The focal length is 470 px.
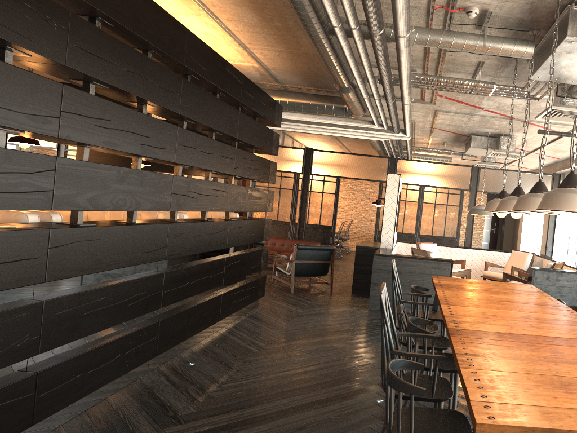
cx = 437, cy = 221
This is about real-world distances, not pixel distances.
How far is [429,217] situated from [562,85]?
736 cm

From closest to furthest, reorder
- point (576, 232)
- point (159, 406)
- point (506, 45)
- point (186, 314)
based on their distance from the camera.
1. point (159, 406)
2. point (506, 45)
3. point (186, 314)
4. point (576, 232)

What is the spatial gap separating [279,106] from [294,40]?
1644mm

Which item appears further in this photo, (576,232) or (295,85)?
(576,232)

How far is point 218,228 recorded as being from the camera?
4668 mm

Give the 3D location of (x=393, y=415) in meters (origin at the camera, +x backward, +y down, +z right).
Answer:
(-2.31, 0.96, -0.21)

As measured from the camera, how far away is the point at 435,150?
1037 centimetres

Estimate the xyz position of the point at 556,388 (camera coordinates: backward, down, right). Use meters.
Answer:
(-1.99, 0.71, 0.51)

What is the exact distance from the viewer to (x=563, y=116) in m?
5.31

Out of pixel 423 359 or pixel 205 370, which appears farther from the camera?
pixel 205 370

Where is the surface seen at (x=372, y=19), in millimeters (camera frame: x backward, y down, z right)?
(-3054, -1314, -428)

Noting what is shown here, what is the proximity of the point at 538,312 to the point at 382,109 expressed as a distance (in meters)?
3.46

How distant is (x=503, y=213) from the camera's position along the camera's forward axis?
15.0 feet

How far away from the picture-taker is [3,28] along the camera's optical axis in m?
2.11

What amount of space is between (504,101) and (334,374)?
4158 millimetres

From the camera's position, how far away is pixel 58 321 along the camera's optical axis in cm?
263

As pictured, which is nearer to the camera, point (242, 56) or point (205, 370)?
point (205, 370)

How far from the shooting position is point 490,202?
4561 mm

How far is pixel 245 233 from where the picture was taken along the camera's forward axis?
214 inches

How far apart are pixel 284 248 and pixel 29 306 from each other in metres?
7.91

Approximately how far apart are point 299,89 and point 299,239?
16.1 ft

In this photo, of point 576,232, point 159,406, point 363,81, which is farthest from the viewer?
point 576,232

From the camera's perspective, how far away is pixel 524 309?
3738mm
